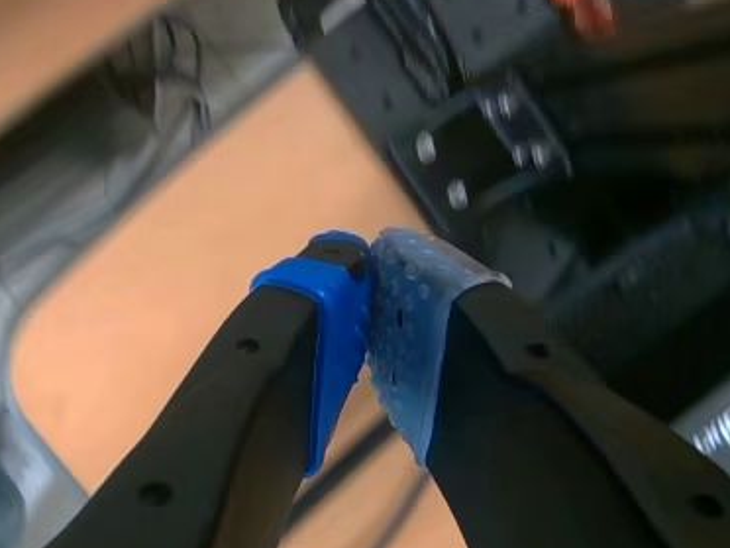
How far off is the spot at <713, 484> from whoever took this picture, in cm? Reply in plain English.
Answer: The z-distance from the camera to the spot at <713, 484> is 7 cm.
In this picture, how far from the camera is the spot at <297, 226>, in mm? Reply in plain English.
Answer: From where the picture was taken, the spot at <297, 226> is about 422 mm away.
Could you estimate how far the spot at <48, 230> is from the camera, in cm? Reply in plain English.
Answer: The spot at <48, 230> is at a depth of 111 cm.
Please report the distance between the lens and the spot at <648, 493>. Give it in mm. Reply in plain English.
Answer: Seen from the camera, the spot at <648, 493> lies at a depth of 72 mm.
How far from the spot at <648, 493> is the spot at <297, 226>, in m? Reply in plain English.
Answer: The distance separating the spot at <297, 226> and the spot at <648, 493> is roughly 0.36 m.
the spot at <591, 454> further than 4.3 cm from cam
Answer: Yes
